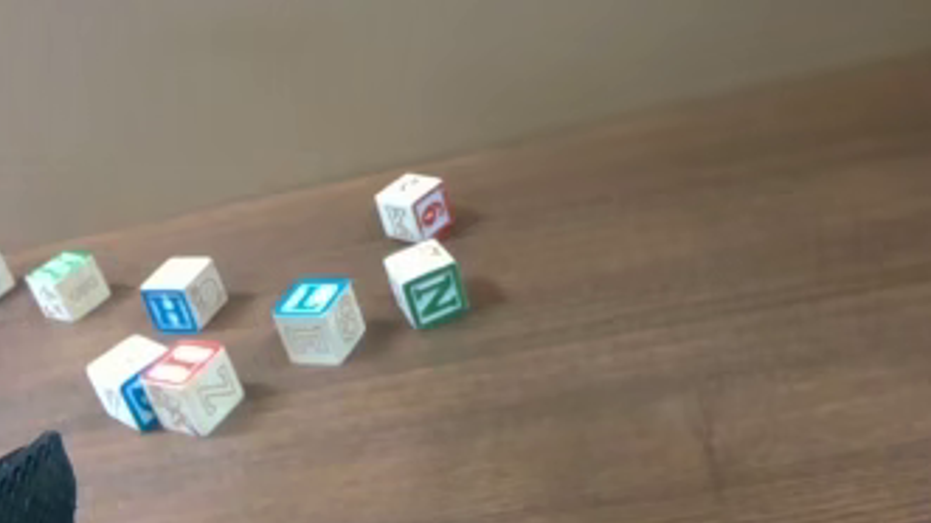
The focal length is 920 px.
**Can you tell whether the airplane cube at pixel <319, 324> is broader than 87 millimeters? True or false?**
false

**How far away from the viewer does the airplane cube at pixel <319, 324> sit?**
The camera is 0.436 meters from the airplane cube at pixel <319, 324>.

